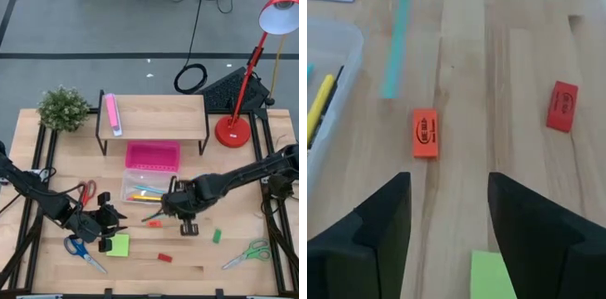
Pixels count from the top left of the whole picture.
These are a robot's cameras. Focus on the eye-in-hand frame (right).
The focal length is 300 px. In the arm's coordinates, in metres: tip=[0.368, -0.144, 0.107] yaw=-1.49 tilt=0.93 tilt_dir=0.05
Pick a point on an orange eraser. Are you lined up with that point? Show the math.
Orange eraser: pixel (423, 134)
Where the gripper would land, going straight down: (432, 253)
Offset right in the image ~ -0.007 m
Offset up in the image ~ 0.091 m
Image right, in the arm's axes = (cos(yaw), sin(yaw)) = (cos(-1.49), sin(-1.49)) = (0.081, -0.997)
Image up, in the arm's axes = (-sin(yaw), cos(yaw)) = (0.997, 0.081)
Move = offset right * image right + offset up * image up = -0.007 * (0.081, -0.997) + 0.091 * (0.997, 0.081) = (0.090, 0.014) m
Goal = tip + move = (0.368, -0.144) + (0.090, 0.014) = (0.458, -0.130) m
Distance to move = sqrt(0.090**2 + 0.014**2) = 0.091 m
Lined up (within 0.02 m)? 0.091 >= 0.02, so no
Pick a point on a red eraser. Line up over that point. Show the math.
Red eraser: pixel (561, 107)
Where the gripper would land, going straight down: (432, 253)
Offset right in the image ~ 0.112 m
Offset up in the image ~ 0.119 m
Image right, in the arm's axes = (cos(yaw), sin(yaw)) = (cos(-1.49), sin(-1.49)) = (0.081, -0.997)
Image up, in the arm's axes = (-sin(yaw), cos(yaw)) = (0.997, 0.081)
Move = offset right * image right + offset up * image up = 0.112 * (0.081, -0.997) + 0.119 * (0.997, 0.081) = (0.128, -0.102) m
Goal = tip + move = (0.368, -0.144) + (0.128, -0.102) = (0.496, -0.246) m
Distance to move = sqrt(0.128**2 + (-0.102)**2) = 0.164 m
Lined up before moving (within 0.02 m)? 0.164 >= 0.02, so no
